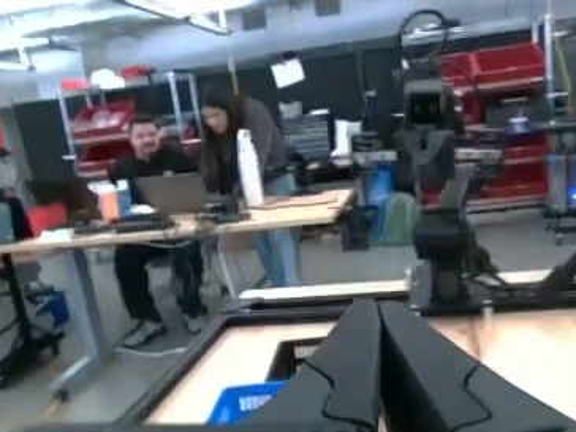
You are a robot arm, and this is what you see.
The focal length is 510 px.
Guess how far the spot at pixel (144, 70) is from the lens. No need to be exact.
Roughly 5.0 m from the viewpoint.
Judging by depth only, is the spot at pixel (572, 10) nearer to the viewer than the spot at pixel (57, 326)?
No.
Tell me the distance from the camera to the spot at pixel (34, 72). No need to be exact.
The depth is 5.1 m.
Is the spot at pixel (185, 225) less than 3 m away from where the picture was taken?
Yes.
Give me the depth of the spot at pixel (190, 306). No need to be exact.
The spot at pixel (190, 306) sits about 3.1 m away.
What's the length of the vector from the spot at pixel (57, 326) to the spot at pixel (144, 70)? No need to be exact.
Just about 2.7 m.
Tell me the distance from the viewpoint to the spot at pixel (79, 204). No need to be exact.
It's 2.9 m away.
